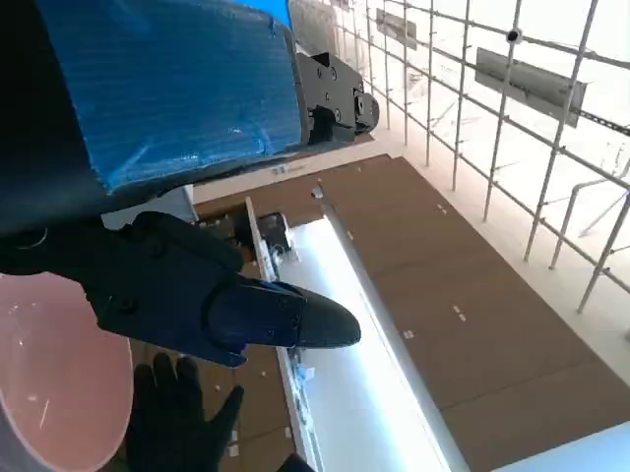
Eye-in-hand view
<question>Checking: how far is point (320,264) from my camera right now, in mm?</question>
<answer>About 2858 millimetres.</answer>
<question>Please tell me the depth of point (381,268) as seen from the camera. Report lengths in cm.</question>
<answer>About 250 centimetres.</answer>
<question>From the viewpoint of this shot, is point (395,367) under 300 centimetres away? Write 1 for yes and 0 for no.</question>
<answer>1</answer>
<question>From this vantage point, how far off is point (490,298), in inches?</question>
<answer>About 86 inches.</answer>
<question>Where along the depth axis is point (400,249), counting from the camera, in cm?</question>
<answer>About 261 centimetres.</answer>
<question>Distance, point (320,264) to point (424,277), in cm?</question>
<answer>About 80 centimetres.</answer>
